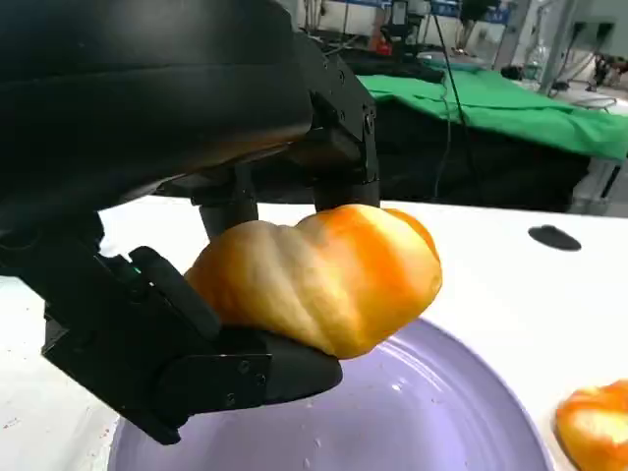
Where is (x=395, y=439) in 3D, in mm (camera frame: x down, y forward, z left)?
(106, 199, -42)

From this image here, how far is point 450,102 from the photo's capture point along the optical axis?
0.684 metres

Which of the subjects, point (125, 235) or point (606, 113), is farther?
point (606, 113)

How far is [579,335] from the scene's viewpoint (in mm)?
299

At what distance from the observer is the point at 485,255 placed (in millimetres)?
401

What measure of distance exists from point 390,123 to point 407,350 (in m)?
0.527

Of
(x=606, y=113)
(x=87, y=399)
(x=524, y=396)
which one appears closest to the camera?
(x=87, y=399)

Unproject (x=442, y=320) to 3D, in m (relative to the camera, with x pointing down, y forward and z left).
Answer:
(0.066, 0.301, -0.101)

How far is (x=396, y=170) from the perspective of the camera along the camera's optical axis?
72.1 cm

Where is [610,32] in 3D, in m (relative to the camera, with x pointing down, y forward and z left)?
(-0.532, 0.994, -0.775)

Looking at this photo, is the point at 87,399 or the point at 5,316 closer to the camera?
the point at 87,399

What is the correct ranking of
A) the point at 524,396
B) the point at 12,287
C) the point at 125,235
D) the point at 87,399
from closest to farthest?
the point at 87,399 < the point at 524,396 < the point at 12,287 < the point at 125,235

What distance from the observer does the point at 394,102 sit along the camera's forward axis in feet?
2.216

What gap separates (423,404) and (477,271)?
191mm

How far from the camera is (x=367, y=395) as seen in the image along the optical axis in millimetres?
220

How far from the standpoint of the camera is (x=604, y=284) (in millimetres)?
374

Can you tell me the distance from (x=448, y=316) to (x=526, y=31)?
6.005m

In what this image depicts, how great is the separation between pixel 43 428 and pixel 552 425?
277mm

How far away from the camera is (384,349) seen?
0.246 metres

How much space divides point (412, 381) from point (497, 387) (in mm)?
47

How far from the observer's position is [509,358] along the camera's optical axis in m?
0.270

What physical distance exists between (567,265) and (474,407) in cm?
26.5

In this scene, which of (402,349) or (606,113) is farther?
(606,113)
